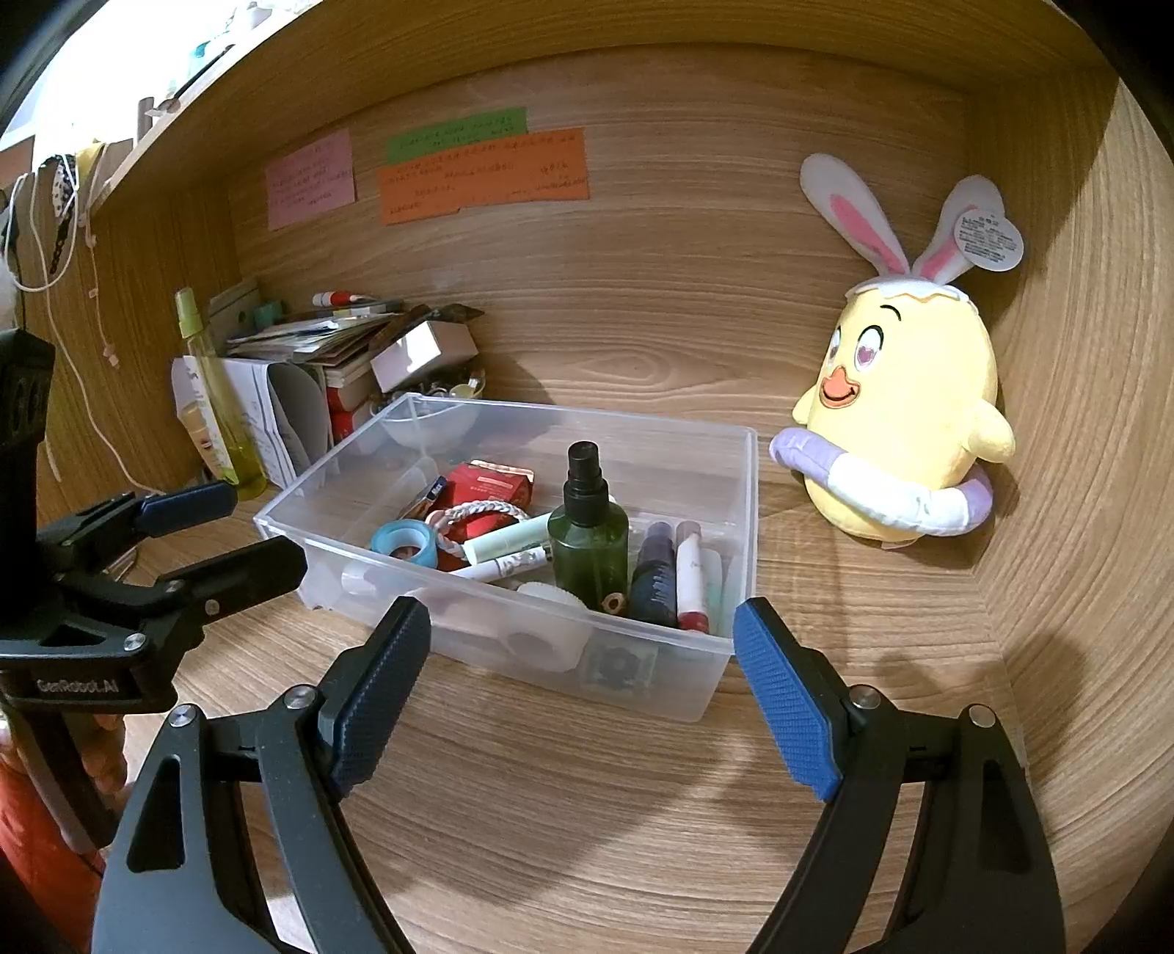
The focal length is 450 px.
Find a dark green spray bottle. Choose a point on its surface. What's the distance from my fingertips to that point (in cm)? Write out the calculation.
Where the fingertips would meet: pixel (582, 612), depth ~ 12.9 cm
Dark green spray bottle: pixel (588, 528), depth ~ 22.1 cm
Forward = object depth - fingertip depth = 22.1 - 12.9 = 9.2 cm
Right of the fingertips ~ 0.4 cm
Down from the fingertips ~ -1.7 cm
Straight-line distance = sqrt(forward**2 + right**2 + down**2) = sqrt(9.2**2 + 0.4**2 + (-1.7)**2) = 9.4 cm
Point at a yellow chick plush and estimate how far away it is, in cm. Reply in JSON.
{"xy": [899, 415], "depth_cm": 20.3}
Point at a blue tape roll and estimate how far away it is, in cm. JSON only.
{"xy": [397, 534], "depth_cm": 25.8}
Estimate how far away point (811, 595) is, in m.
0.245
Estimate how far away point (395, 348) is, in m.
0.357
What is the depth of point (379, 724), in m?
0.077
